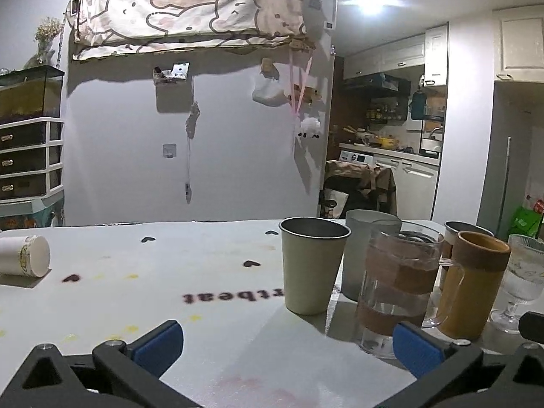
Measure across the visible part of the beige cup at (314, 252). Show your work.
Real size ≈ 12.2 cm
Edge pixels: (314, 217), (314, 316)
Size in pixels = 316 − 217 = 99 px
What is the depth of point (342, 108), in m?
3.35
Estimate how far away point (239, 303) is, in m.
0.39
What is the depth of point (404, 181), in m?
2.37
